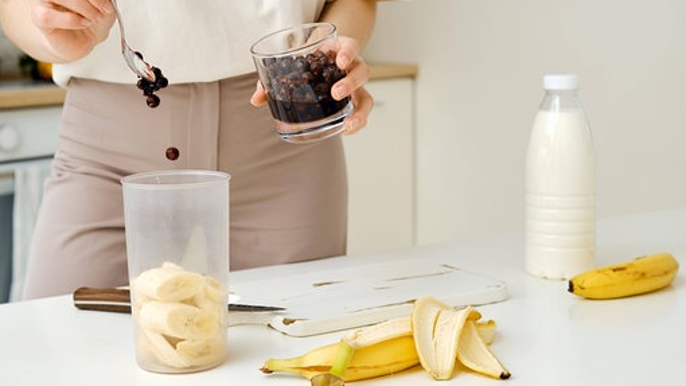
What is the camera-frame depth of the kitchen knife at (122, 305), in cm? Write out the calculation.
Edge pixels: (72, 294), (282, 313)
Physical span across the line of sight ≈ 23.6 cm
Span in pixels = sqrt((282 - 72)^2 + (313 - 294)^2) = 211 px
Focal length ≈ 1540 px
Distance = focal length * physical span / span in pixels = 1540 * 23.6 / 211 = 172.2 cm
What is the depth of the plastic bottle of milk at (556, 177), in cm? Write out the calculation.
Edge pixels: (561, 75), (560, 279)
Physical span across the line of sight ≈ 25.2 cm
Span in pixels = sqrt((561 - 560)^2 + (279 - 75)^2) = 204 px
Distance = focal length * physical span / span in pixels = 1540 * 25.2 / 204 = 190.2 cm
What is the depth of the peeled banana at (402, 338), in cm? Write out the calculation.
Edge pixels: (260, 370), (498, 359)
Physical span across the line of sight ≈ 23.6 cm
Span in pixels = sqrt((498 - 260)^2 + (370 - 359)^2) = 238 px
Distance = focal length * physical span / span in pixels = 1540 * 23.6 / 238 = 152.7 cm
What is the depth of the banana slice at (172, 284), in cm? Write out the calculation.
Edge pixels: (133, 279), (201, 291)
Physical span across the line of sight ≈ 6.7 cm
Span in pixels = sqrt((201 - 133)^2 + (291 - 279)^2) = 69 px
Distance = focal length * physical span / span in pixels = 1540 * 6.7 / 69 = 149.5 cm
